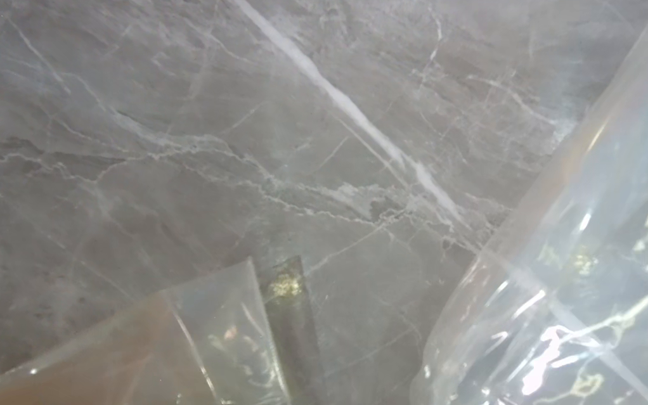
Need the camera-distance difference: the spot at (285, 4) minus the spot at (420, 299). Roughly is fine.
Measured from the camera, the spot at (285, 4) sits behind the spot at (420, 299) by 0.03 metres.

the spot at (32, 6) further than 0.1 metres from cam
yes

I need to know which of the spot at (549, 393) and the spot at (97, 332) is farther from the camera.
As for the spot at (549, 393) and the spot at (97, 332), the farther away is the spot at (97, 332).

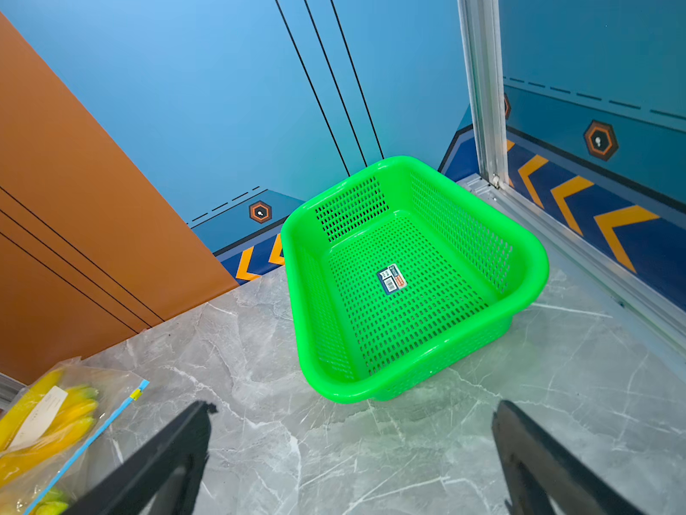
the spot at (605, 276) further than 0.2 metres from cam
yes

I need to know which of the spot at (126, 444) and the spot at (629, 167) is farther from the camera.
As for the spot at (126, 444) and the spot at (629, 167), the farther away is the spot at (126, 444).

